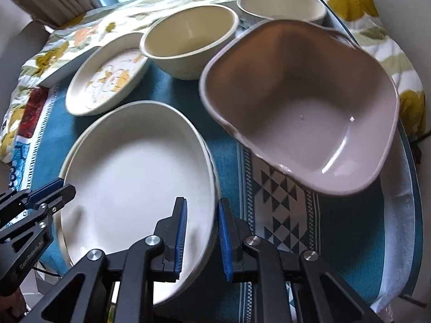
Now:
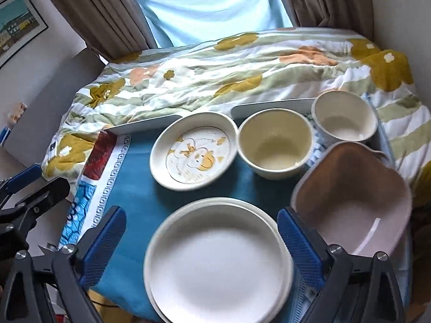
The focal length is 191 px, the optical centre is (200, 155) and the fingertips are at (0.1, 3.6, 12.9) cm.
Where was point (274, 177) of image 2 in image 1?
[191, 73]
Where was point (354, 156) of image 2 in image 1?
[299, 37]
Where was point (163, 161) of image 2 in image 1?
[81, 94]
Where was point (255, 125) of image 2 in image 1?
[167, 28]
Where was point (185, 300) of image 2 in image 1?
[99, 239]
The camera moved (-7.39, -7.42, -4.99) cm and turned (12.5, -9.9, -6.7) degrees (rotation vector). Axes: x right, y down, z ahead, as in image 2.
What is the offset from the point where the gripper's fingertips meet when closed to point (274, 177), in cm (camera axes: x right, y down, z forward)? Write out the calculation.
Match in image 1: (191, 73)
Lens distortion: too large to triangulate
Estimated depth ≈ 24.9 cm
Right of the camera ≈ 10.3 cm
Down from the camera ≈ 3.0 cm
From the fingertips = (right, down, depth) − fingertips = (10.3, 3.0, 24.9) − (0.1, 3.6, 12.9) = (10.2, -0.6, 12.0) cm
Would the fingertips close on that exact spot? no
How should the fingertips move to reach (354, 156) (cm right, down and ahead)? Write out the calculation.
Match in image 1: (299, 37)
Lens distortion: too large to triangulate
Estimated depth ≈ 19.8 cm
Right of the camera ≈ 21.0 cm
Down from the camera ≈ 0.1 cm
From the fingertips = (right, down, depth) − fingertips = (21.0, 0.1, 19.8) − (0.1, 3.6, 12.9) = (20.9, -3.5, 6.9) cm
Would the fingertips close on that exact spot? no
